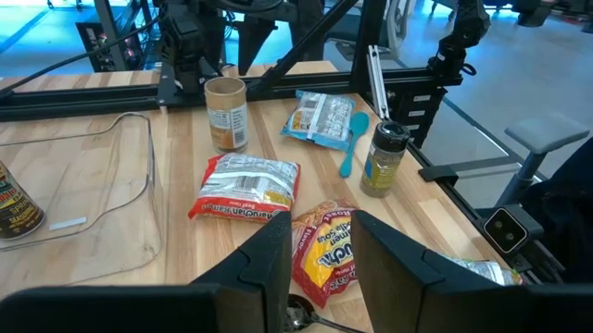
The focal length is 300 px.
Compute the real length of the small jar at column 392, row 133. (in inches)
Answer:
4.5 inches
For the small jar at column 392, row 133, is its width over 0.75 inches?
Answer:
Yes
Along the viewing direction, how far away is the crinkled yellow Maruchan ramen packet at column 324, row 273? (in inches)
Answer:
11.6 inches
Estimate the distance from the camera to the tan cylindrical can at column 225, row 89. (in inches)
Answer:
17.8 inches
